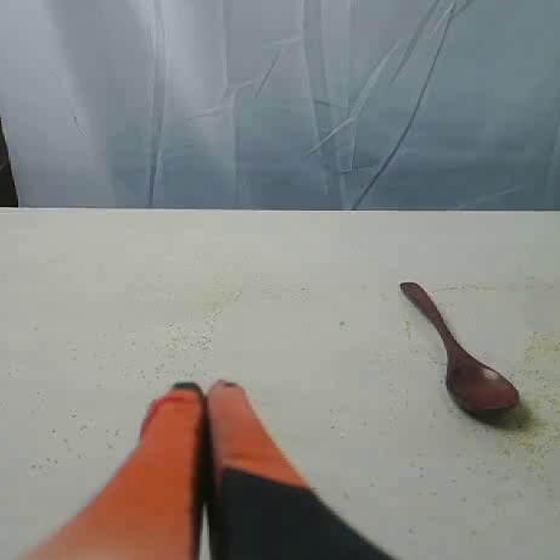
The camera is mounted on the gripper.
Q1. Distance, please: fingertips to the wooden spoon at (459, 353).
A1. 366 mm.

